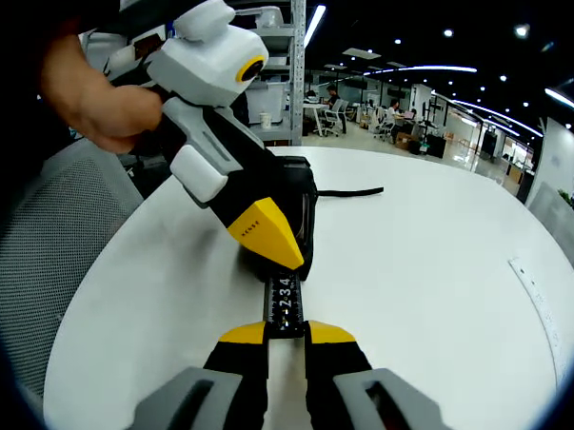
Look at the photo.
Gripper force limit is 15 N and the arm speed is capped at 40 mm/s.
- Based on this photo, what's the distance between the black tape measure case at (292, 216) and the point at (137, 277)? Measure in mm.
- 164 millimetres
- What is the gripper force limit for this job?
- The gripper force limit is 15 N.
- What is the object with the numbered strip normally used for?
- It is normally used for measuring lengths.
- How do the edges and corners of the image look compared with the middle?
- The corners are darkened and the view is curved, as with a wide-angle lens.
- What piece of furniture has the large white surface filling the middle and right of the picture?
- It is a white table.
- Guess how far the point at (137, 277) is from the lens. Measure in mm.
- 152 millimetres
